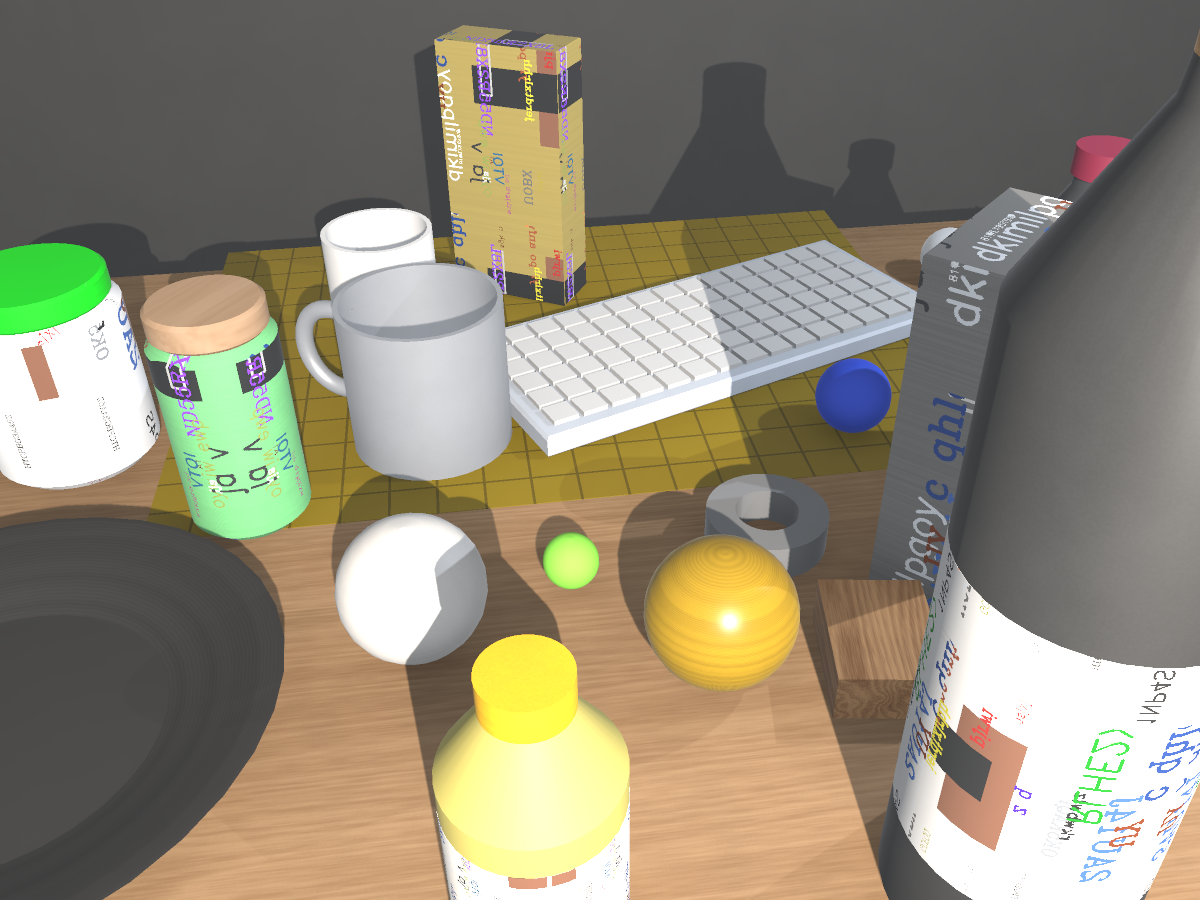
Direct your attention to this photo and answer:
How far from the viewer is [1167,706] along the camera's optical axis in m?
0.290

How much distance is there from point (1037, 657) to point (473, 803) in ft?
0.528

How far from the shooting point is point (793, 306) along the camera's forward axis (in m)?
0.735

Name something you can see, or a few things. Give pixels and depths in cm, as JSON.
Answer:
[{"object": "keyboard", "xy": [697, 342], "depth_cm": 69.7}, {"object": "mug", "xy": [419, 382], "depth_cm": 57.4}]

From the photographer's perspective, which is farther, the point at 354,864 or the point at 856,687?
the point at 856,687

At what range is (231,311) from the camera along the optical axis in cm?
50.8

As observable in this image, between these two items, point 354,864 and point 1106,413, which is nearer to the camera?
point 1106,413

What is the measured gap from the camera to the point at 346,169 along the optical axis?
1101 millimetres

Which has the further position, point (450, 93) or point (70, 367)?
point (450, 93)

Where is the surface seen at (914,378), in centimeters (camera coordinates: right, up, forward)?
(13.1, 3.0, 46.1)

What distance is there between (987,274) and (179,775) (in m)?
0.368

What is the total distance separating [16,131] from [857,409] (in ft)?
2.814

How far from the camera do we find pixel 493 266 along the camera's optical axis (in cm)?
78.1

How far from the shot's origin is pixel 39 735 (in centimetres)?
46.2

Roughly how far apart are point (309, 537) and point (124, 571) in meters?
0.089

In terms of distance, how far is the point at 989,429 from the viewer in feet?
0.941

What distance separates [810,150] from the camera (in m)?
1.153

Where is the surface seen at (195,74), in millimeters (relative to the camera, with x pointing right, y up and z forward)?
(-377, 350, 1031)
